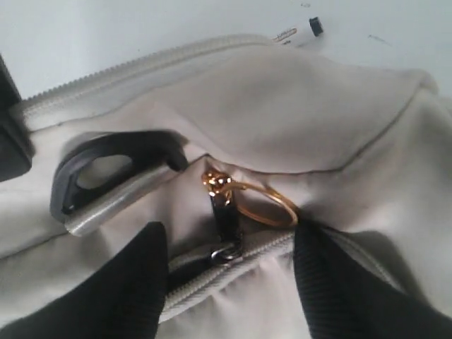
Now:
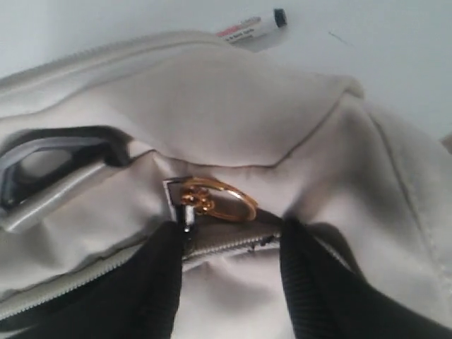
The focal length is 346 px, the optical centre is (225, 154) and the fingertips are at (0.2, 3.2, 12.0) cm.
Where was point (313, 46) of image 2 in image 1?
[354, 50]
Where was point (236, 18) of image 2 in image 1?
[272, 32]
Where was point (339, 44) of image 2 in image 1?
[381, 45]
